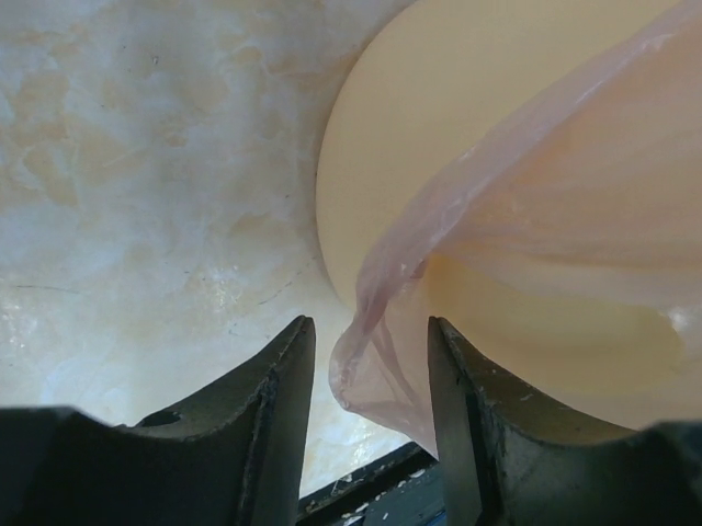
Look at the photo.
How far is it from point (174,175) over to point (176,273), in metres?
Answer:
Somewhere around 0.041 metres.
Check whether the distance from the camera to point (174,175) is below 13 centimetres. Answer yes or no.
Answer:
no
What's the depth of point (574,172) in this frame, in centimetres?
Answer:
It's about 17.3 centimetres away.
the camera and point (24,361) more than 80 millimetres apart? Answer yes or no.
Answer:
yes
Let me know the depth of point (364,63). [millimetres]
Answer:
I'd estimate 211 millimetres.
